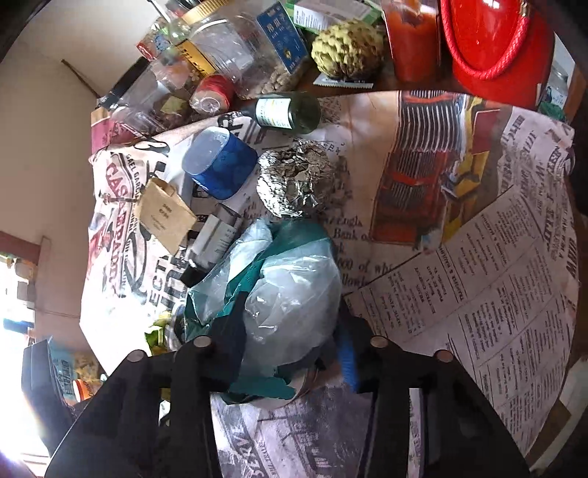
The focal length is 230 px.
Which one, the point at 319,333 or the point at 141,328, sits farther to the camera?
the point at 141,328

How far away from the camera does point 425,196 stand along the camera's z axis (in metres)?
0.139

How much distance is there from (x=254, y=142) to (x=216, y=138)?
1.73 inches

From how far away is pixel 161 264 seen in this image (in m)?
0.238

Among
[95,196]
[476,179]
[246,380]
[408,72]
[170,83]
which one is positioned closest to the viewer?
[246,380]

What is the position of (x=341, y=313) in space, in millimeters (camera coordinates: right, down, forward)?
(25, 33, 100)

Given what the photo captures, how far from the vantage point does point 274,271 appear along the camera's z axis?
10.8 cm

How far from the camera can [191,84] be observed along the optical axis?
25.6 centimetres

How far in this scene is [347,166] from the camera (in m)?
0.170

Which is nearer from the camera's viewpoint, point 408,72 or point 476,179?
point 476,179

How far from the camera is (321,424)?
123 mm

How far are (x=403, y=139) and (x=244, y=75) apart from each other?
0.664 ft

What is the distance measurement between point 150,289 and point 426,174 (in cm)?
30.8

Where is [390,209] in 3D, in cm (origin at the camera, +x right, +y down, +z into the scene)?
(7.3, -2.4, 14.8)

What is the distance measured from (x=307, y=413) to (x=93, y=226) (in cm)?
50.8

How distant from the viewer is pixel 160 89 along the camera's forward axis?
0.721 feet

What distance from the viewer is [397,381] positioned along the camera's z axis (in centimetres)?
5.7

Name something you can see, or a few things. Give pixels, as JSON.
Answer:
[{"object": "crumpled teal-and-clear plastic bag", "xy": [290, 279]}]
